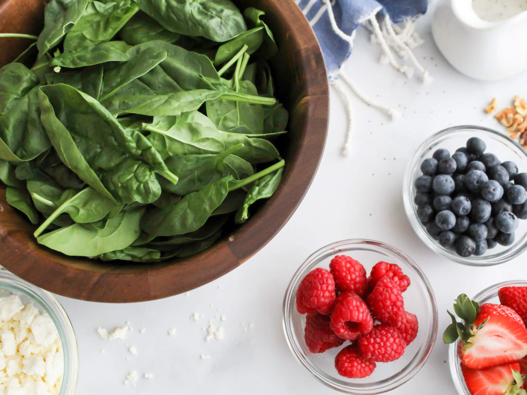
The knotted tassel cord at x=349, y=116 and the spinach leaf at x=102, y=148 sit about 16.5 cm from each other.
The green spinach stem at x=255, y=176 and the raspberry at x=382, y=344 sit about 11.4 cm from each other.
The physical width of the raspberry at x=382, y=344 comes out to 2.0 cm.
At its longest, the spinach leaf at x=102, y=148 measures roughly 7.1 cm.
The depth of the green spinach stem at x=255, y=176 is 36.8 cm.
In real life, the green spinach stem at x=255, y=176 is about 2.9 cm long.
